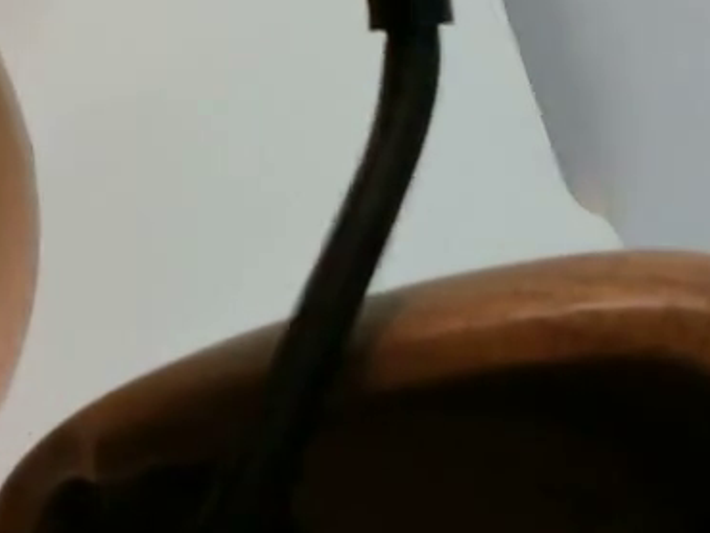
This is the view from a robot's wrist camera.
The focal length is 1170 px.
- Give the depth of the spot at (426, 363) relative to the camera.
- 10.3 cm
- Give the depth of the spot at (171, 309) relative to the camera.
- 41.2 cm
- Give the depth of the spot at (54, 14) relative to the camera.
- 37.4 cm
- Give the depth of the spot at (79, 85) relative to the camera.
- 38.1 cm
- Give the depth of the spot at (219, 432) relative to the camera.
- 11.0 cm
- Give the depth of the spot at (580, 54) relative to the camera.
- 56.4 cm
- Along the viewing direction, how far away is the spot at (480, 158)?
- 53.5 cm
